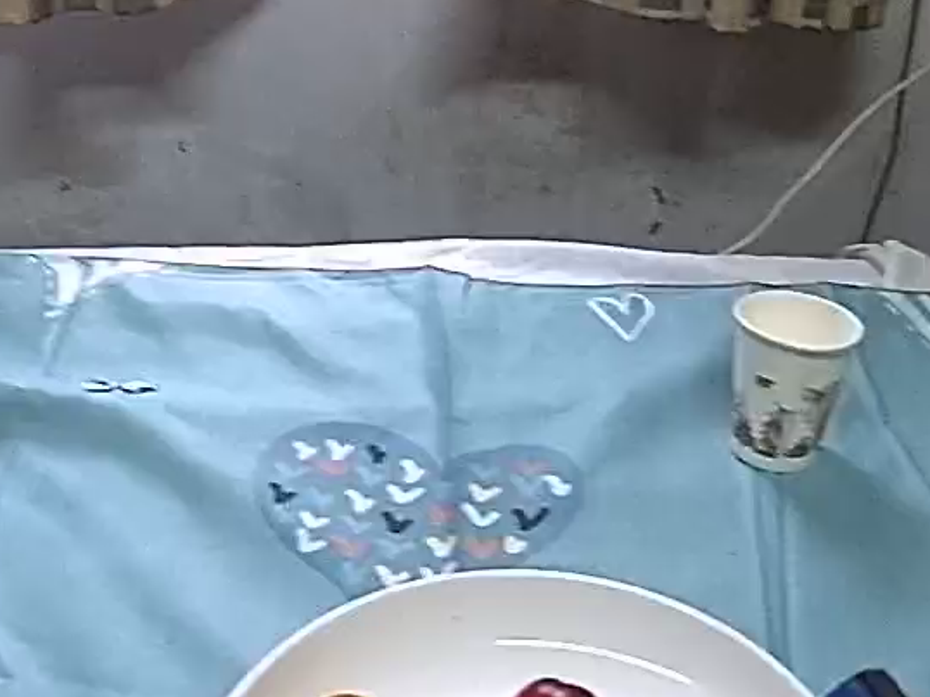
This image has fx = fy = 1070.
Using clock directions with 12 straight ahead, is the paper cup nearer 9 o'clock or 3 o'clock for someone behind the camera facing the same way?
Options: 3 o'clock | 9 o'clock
3 o'clock
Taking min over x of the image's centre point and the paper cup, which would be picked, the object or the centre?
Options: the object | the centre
the centre
